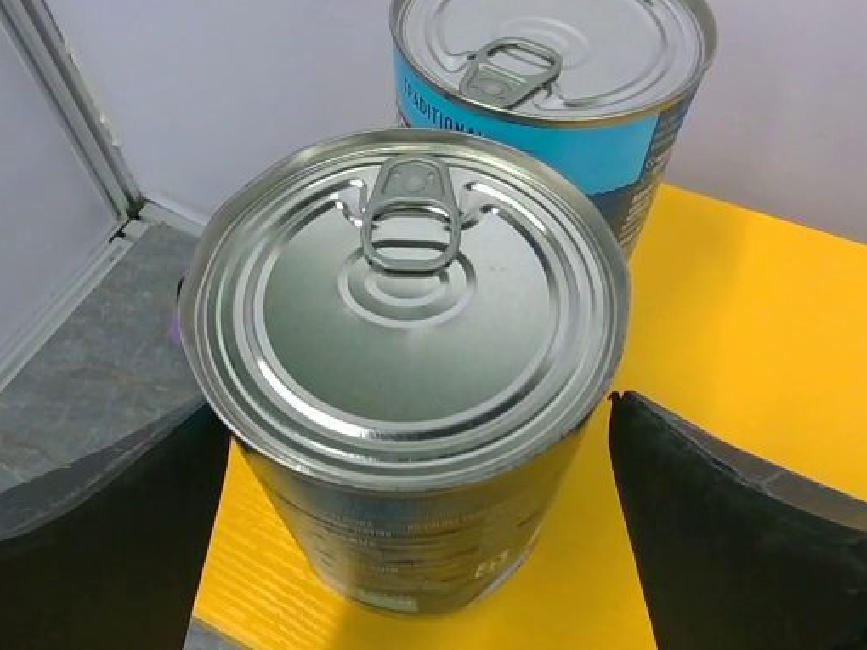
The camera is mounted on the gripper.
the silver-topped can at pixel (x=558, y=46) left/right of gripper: right
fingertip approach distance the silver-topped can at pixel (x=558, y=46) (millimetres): 88
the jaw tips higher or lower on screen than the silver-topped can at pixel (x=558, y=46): lower
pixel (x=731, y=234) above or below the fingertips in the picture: above
